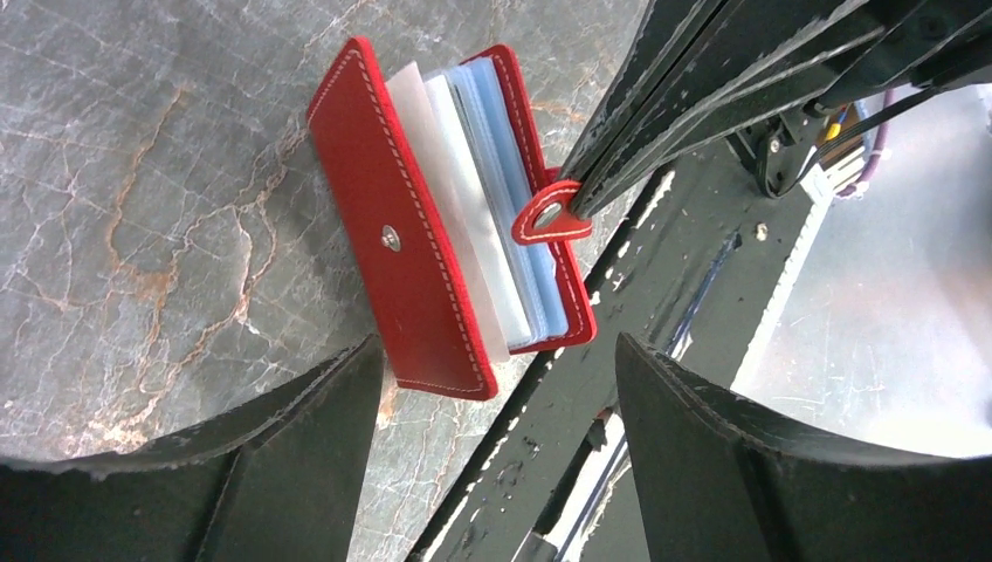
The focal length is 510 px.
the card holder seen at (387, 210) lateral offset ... Left: 0.034 m
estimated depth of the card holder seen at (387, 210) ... 0.159 m
